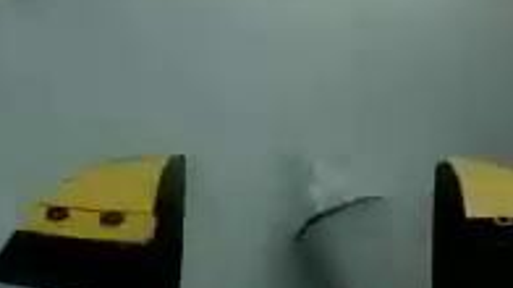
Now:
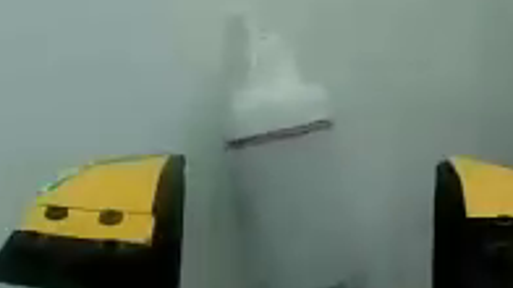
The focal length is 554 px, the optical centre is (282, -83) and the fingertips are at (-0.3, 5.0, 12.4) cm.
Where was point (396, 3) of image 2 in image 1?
[400, 137]
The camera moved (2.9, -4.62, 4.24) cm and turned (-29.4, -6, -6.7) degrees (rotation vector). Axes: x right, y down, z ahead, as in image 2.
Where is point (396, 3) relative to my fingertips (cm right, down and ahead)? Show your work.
In image 1: (400, 137)
Lens distortion: too large to triangulate
Depth by eye ~ 18.5 cm
Right of the camera ~ 3.9 cm
Down from the camera ~ 3.0 cm
From the fingertips = (right, down, depth) - fingertips = (3.9, 3.0, 18.5) - (-0.3, 5.0, 12.4) = (4.2, -2.0, 6.1) cm
Would the fingertips close on that exact spot? no
